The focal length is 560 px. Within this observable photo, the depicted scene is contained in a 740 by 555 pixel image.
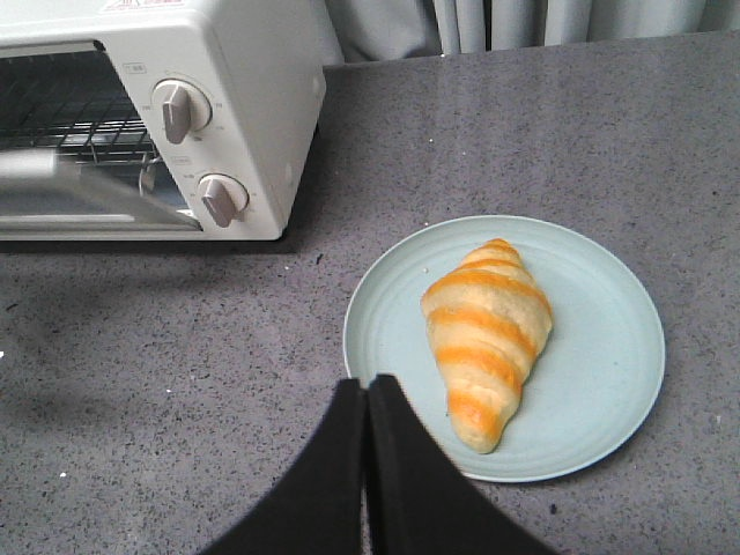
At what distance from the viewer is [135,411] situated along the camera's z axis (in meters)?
0.395

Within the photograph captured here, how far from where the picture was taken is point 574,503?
0.318 meters

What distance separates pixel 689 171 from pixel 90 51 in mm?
446

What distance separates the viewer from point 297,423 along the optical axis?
0.372 meters

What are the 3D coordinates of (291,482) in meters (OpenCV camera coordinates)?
(-0.011, 0.029, 0.076)

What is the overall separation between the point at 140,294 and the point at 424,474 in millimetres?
437

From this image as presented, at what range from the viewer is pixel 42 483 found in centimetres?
37.0

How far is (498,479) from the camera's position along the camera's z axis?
31.5 centimetres

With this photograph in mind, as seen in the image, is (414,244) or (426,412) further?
(414,244)

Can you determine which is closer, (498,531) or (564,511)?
(498,531)

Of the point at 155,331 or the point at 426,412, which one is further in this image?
the point at 155,331

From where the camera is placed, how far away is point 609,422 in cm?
33.5

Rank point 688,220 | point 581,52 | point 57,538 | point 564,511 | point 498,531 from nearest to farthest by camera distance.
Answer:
1. point 498,531
2. point 564,511
3. point 57,538
4. point 688,220
5. point 581,52

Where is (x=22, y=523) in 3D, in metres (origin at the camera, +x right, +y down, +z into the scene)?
(-0.220, 0.161, 0.355)

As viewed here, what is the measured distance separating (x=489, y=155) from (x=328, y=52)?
269 mm

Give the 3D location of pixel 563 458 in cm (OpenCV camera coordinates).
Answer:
(10.7, 10.9, 32.3)

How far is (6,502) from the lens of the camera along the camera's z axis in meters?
0.365

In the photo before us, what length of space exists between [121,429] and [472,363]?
0.792 feet

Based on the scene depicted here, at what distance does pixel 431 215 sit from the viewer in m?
0.477

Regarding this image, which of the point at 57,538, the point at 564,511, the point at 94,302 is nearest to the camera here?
the point at 564,511

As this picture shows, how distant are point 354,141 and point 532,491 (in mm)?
361

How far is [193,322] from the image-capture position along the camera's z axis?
44.0 centimetres

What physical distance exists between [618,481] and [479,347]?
10.5 centimetres
